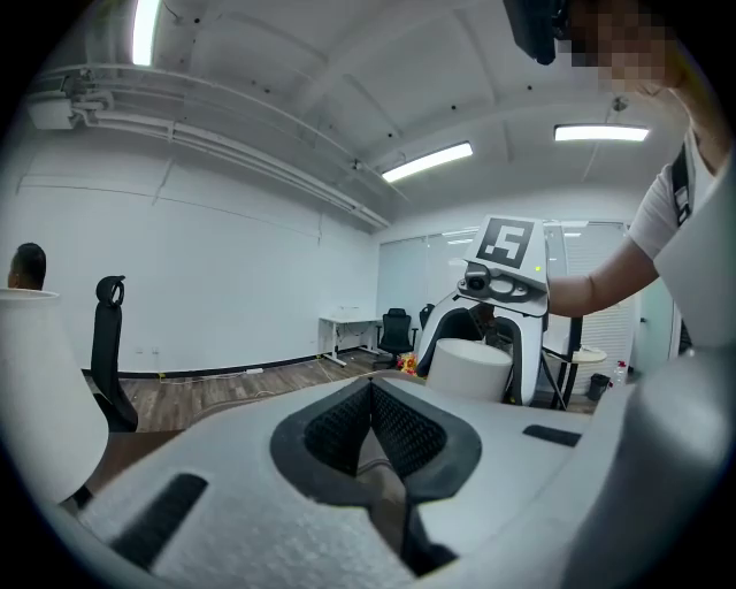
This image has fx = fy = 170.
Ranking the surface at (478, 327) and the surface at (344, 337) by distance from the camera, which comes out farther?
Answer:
the surface at (344, 337)
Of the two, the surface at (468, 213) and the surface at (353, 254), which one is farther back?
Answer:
the surface at (353, 254)
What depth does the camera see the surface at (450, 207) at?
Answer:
about 2.68 meters
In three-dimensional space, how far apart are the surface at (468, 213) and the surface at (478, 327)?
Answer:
about 3.07 meters
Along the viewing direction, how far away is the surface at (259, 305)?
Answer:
about 2.18 meters
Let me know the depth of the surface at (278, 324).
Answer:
about 2.39 meters
